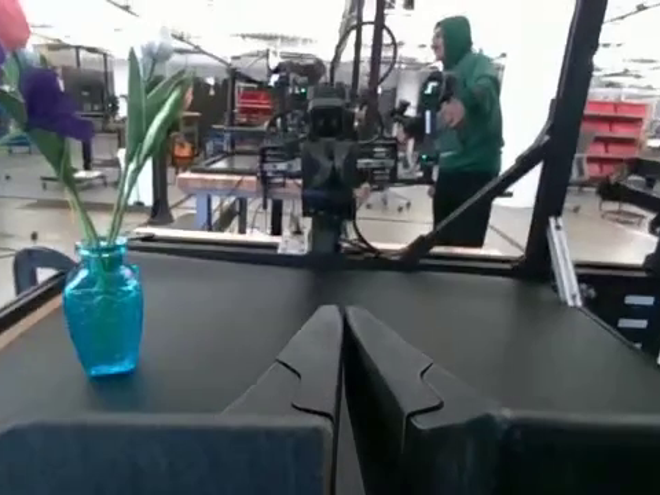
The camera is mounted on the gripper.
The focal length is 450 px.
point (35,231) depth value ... 3913 mm
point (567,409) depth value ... 425 mm
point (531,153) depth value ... 739 mm
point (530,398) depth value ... 436 mm
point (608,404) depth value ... 437 mm
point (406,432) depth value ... 62 mm
